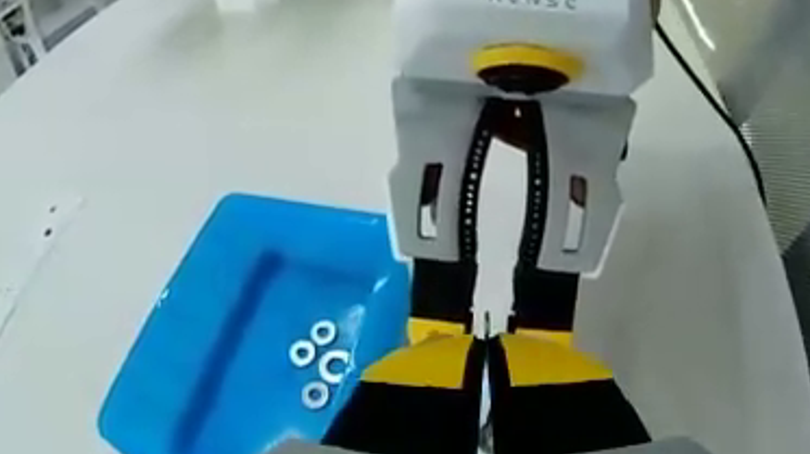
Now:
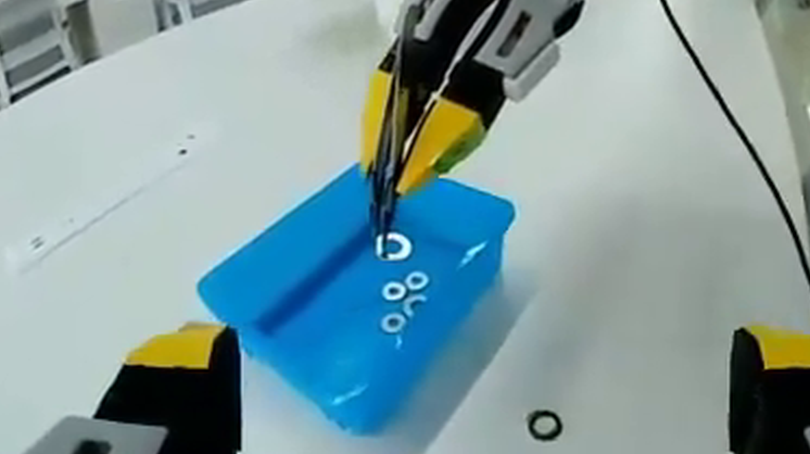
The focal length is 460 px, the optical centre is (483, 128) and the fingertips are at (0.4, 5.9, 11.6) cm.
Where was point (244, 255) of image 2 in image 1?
[138, 353]
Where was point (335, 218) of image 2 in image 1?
[220, 274]
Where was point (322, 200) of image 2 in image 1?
[200, 254]
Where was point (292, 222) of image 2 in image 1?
[176, 293]
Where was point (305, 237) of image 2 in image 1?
[195, 309]
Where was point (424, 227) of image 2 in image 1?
[313, 259]
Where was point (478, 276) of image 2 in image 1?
[391, 317]
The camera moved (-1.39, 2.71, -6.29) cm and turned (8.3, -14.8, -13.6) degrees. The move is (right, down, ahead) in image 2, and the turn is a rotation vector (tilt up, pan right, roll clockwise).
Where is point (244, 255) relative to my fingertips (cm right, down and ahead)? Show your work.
In image 1: (138, 353)
Lens distortion: too large to triangulate
Depth by eye ≈ 23.9 cm
Right of the camera ≈ -14.2 cm
Down from the camera ≈ 7.5 cm
From the fingertips = (right, down, depth) - fingertips = (-14.2, 7.5, 23.9) - (0.4, 5.9, 11.6) = (-14.6, 1.6, 12.3) cm
Between the fingers? no
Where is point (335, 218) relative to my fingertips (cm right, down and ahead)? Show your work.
In image 1: (220, 274)
Lens distortion: too large to triangulate
Depth by eye ≈ 30.4 cm
Right of the camera ≈ -10.3 cm
Down from the camera ≈ 6.3 cm
From the fingertips = (right, down, depth) - fingertips = (-10.3, 6.3, 30.4) - (0.4, 5.9, 11.6) = (-10.7, 0.4, 18.8) cm
Between the fingers? no
